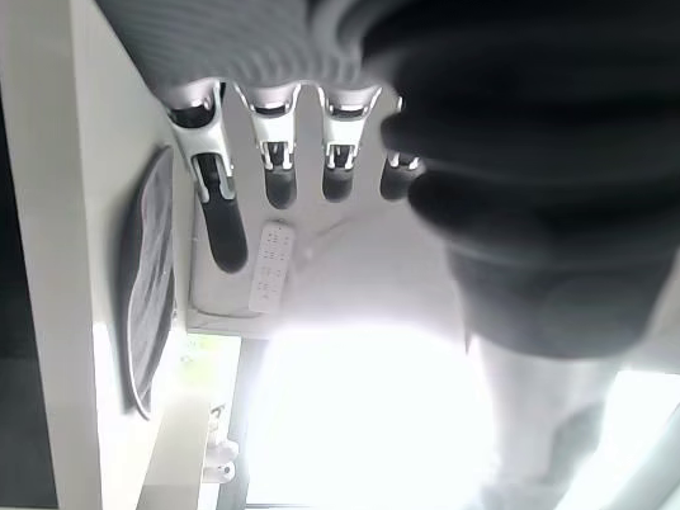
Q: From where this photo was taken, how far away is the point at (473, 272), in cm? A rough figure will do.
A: Approximately 6 cm.
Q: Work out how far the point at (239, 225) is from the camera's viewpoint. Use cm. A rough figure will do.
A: Close to 14 cm.
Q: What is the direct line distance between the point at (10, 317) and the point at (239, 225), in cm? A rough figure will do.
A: Somewhere around 30 cm.
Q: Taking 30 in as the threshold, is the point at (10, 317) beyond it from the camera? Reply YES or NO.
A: NO
